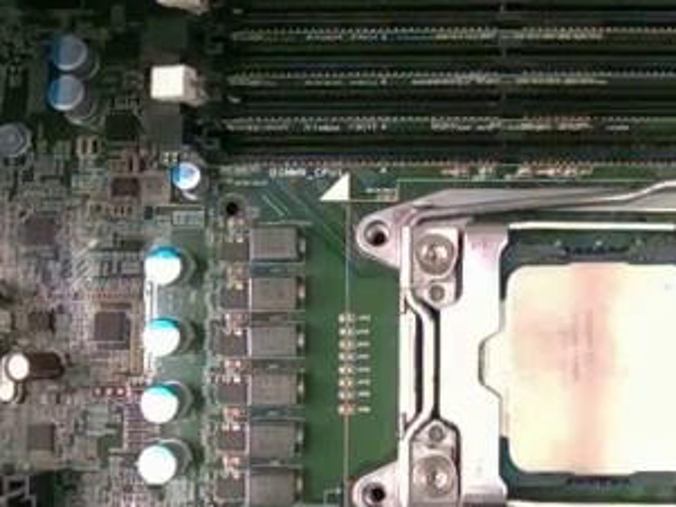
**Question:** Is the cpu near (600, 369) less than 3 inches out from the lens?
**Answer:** nope

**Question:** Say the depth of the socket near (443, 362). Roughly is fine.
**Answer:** 7 inches

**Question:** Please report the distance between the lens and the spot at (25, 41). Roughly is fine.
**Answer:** 8 inches

